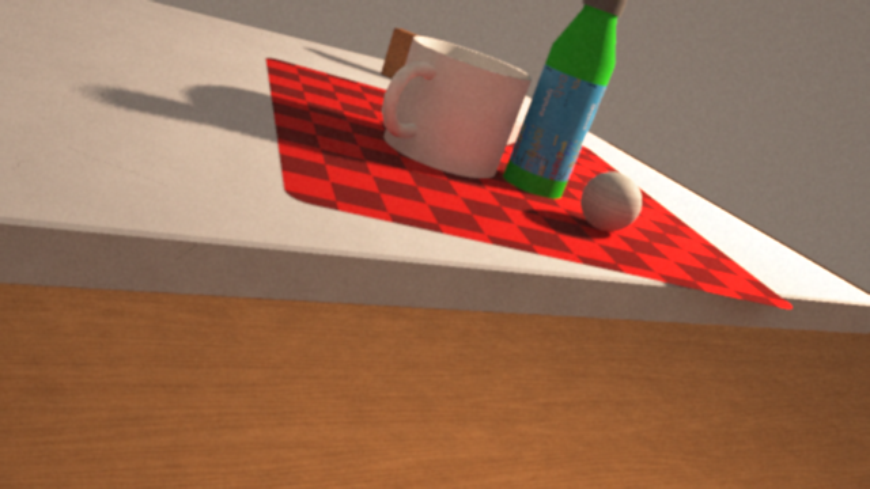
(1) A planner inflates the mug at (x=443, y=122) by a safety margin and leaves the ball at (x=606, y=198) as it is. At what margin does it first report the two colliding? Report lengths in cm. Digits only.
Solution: 7.0
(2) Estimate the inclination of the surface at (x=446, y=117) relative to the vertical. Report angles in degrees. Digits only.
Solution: 1
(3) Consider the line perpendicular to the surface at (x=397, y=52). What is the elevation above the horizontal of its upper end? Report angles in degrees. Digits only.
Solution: 0
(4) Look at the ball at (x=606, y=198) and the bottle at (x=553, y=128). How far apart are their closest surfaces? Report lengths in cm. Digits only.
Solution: 2.9
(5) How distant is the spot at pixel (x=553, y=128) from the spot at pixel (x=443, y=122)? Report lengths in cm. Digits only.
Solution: 8.4
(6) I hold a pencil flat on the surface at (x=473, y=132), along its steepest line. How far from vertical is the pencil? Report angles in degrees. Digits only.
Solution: 1
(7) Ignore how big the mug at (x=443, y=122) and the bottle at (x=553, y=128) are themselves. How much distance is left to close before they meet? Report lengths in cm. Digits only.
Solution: 0.5
